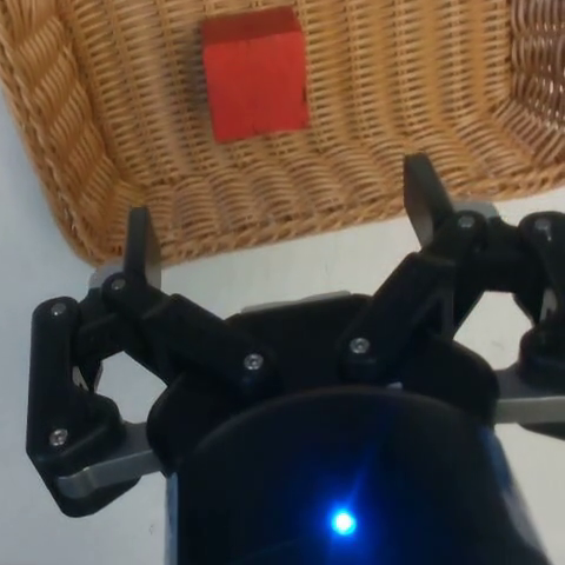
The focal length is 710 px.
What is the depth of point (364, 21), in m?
0.395
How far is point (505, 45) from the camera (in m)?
0.402
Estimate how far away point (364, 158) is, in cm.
42.2
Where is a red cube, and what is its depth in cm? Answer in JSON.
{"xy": [256, 73], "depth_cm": 35.6}
